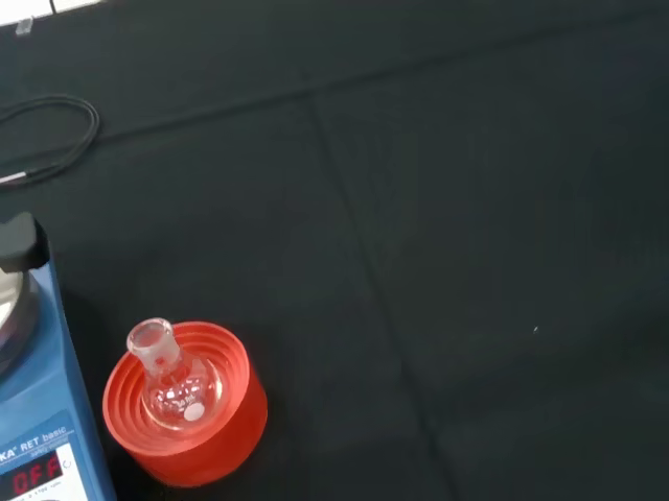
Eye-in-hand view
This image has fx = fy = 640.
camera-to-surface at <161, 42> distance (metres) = 0.794
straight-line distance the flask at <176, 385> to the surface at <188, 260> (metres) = 0.172
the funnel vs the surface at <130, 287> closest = Not found.
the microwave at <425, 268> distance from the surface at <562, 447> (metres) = No microwave in this image.
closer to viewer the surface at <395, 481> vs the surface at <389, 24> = surface at <395, 481>
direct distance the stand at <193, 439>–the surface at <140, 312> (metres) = 0.161
